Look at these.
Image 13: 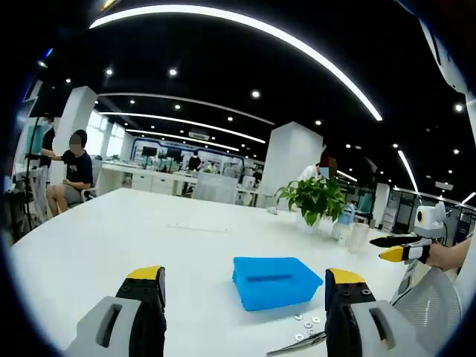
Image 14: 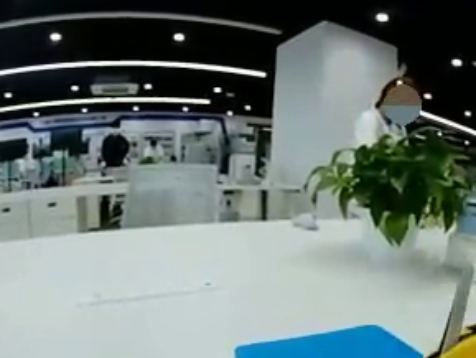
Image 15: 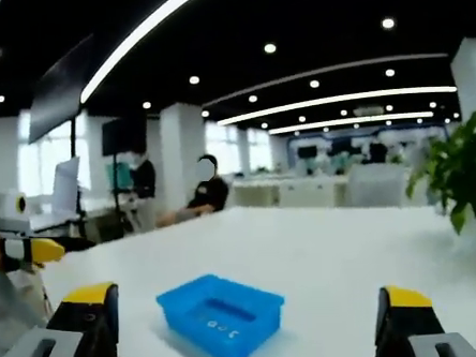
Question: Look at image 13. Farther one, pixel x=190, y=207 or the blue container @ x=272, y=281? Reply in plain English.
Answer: Of pixel x=190, y=207 and the blue container @ x=272, y=281, the one farther from the camera is pixel x=190, y=207.

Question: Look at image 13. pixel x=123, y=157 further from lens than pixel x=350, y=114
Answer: yes

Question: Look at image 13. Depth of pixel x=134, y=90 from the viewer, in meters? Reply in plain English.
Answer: From where the picture was taken, pixel x=134, y=90 is about 2.32 metres away.

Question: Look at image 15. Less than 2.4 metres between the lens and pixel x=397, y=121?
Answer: no

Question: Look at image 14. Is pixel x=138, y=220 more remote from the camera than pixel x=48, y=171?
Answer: no

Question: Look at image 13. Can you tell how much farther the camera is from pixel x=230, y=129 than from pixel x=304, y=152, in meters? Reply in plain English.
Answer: Behind pixel x=304, y=152, at a greater camera distance, sits pixel x=230, y=129, by 1.56 metres.

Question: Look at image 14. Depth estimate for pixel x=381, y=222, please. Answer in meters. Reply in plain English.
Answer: The camera sees pixel x=381, y=222 at a depth of 0.73 metres.

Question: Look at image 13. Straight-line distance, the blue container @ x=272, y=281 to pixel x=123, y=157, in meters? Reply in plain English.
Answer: The 3D distance between the blue container @ x=272, y=281 and pixel x=123, y=157 comes to 6.59 metres.

